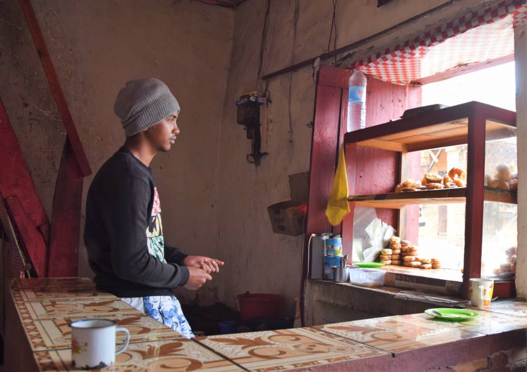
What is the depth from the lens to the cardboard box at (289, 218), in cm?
380.7
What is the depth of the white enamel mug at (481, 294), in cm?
216.6
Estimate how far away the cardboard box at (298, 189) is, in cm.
383.2
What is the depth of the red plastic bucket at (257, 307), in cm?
377.1
